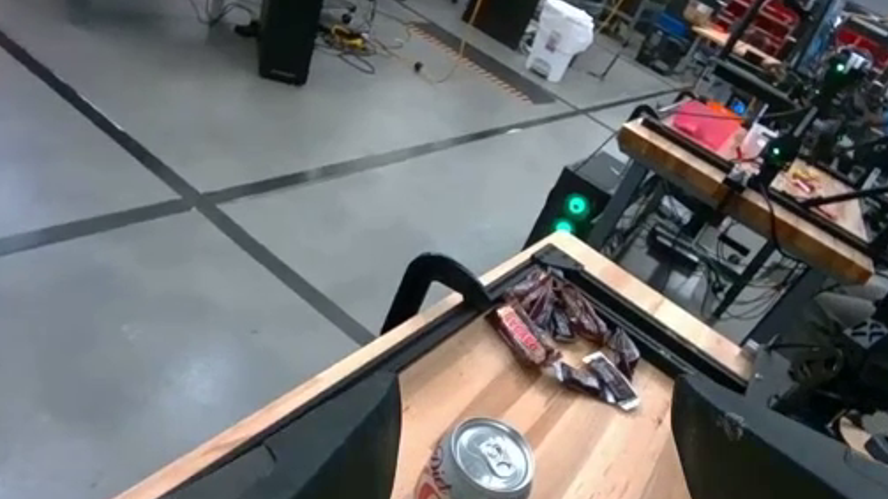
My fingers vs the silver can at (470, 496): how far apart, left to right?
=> left: 22 mm
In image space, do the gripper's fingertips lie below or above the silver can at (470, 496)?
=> above
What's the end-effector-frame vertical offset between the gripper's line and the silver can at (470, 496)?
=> down: 159 mm
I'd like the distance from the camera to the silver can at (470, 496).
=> 327 mm
